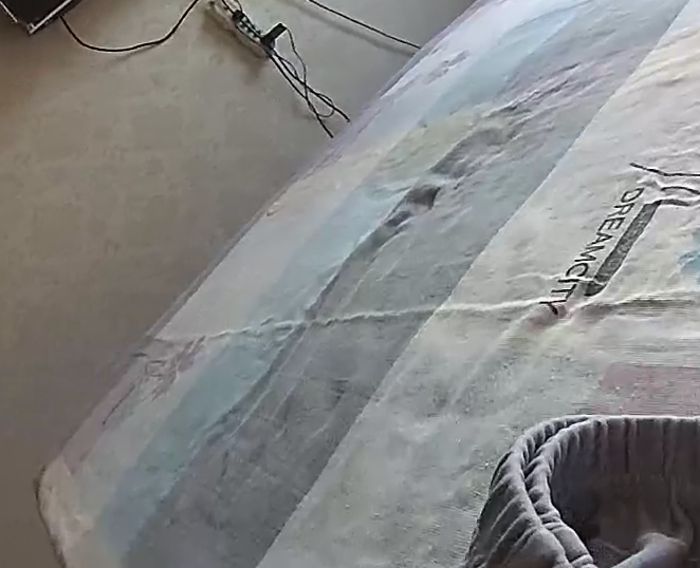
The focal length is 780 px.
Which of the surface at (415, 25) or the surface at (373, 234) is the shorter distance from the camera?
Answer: The surface at (373, 234)
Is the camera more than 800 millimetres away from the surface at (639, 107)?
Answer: No
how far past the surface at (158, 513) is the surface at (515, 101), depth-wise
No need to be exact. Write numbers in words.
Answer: One hundred twenty-two millimetres
